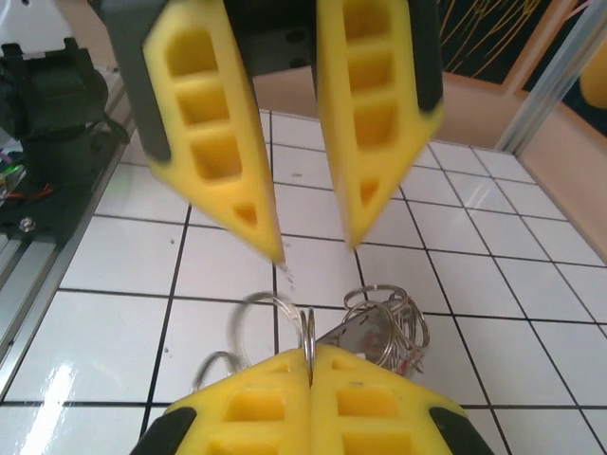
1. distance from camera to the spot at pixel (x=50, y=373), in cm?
approx. 28.2 cm
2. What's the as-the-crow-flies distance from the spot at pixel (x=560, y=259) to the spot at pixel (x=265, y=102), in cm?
approx. 54.6 cm
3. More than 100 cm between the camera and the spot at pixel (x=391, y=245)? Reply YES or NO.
NO
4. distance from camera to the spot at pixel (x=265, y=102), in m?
approx. 0.693 m
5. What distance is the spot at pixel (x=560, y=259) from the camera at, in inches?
approx. 21.2 in
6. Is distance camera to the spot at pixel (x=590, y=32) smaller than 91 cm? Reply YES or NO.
YES
